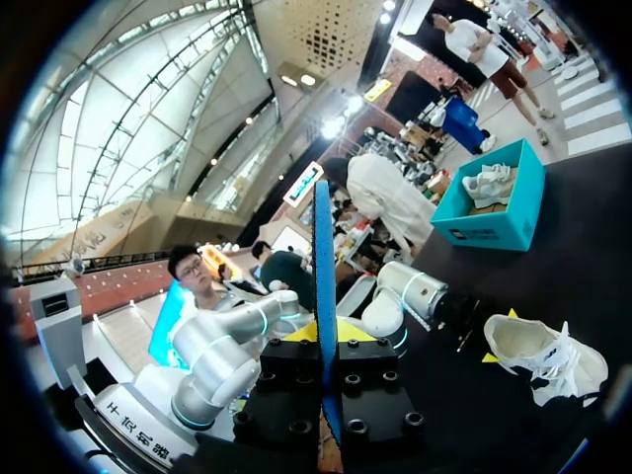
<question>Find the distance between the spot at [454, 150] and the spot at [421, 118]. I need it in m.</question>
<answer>around 2.42 m</answer>
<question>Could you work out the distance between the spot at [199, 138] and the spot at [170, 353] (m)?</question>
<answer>around 4.95 m</answer>
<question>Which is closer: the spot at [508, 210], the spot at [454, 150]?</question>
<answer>the spot at [508, 210]</answer>
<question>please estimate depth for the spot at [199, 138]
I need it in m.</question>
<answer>around 3.99 m</answer>
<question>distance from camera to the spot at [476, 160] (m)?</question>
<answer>around 0.58 m</answer>
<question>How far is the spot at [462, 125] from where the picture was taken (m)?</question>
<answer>around 2.18 m</answer>
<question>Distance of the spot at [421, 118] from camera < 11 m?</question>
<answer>yes</answer>
